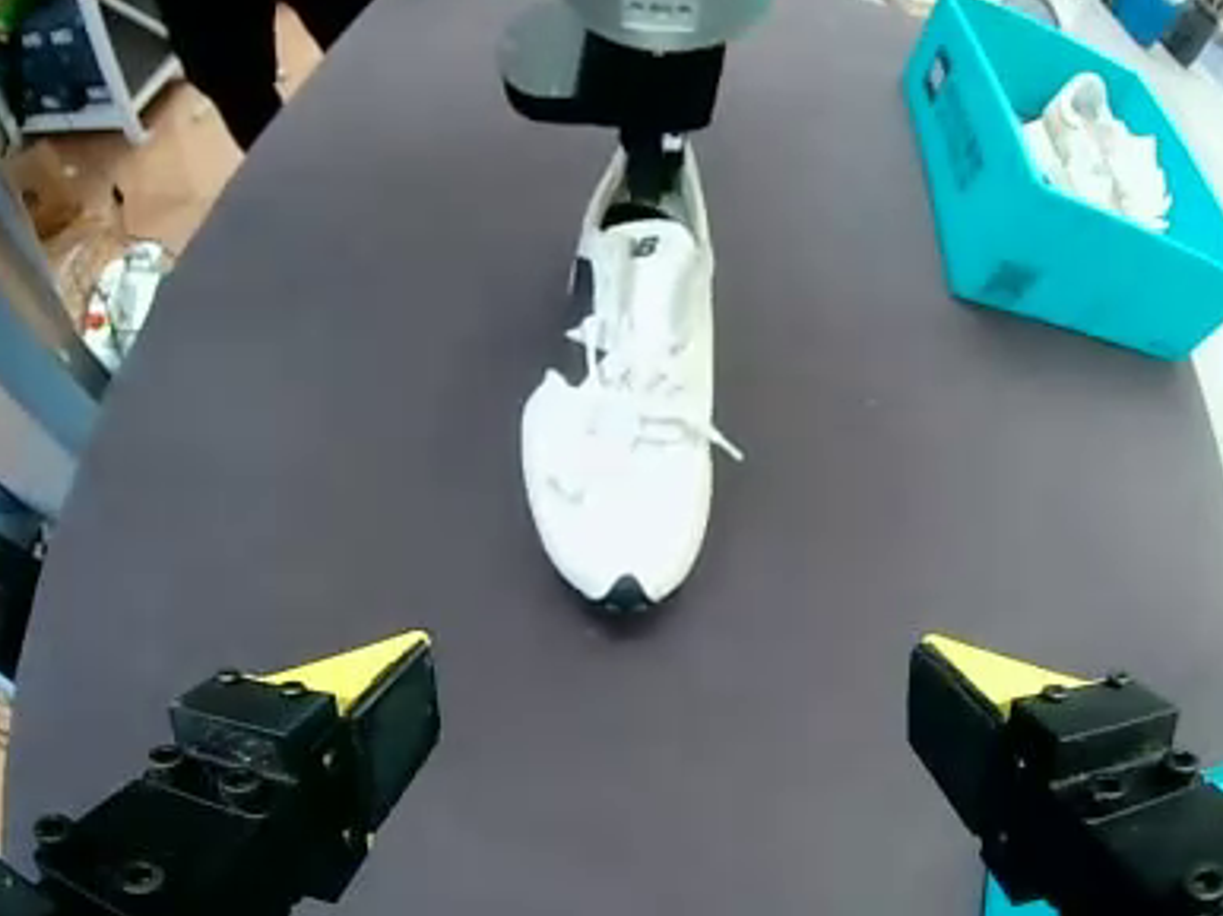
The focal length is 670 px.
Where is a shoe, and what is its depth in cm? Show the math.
Position in the image: (619, 432)
Edge pixels: (534, 394), (710, 370)
Size in the image = √((710 − 534)² + (394 − 370)²) = 178 px
Actual size ≈ 10.0 cm
Distance from the camera = focal length × actual size / size in the image = 670 × 10.0 / 178 = 37.6 cm
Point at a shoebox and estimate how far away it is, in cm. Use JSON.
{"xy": [1034, 251], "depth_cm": 47.1}
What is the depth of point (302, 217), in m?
0.462
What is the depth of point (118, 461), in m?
0.339
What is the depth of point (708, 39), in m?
0.240
